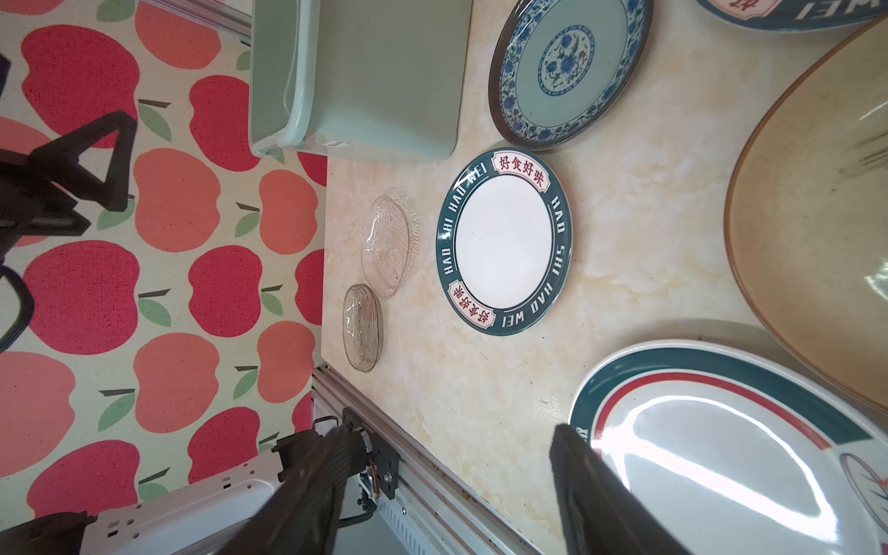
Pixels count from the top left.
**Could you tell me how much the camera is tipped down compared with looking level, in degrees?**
40°

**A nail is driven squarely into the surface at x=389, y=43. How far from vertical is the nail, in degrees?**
81°

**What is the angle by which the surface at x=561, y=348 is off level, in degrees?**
0°

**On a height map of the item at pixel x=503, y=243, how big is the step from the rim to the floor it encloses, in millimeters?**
15 mm

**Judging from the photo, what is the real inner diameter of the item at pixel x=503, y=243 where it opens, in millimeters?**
164 mm

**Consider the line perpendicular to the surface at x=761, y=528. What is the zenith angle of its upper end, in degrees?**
2°

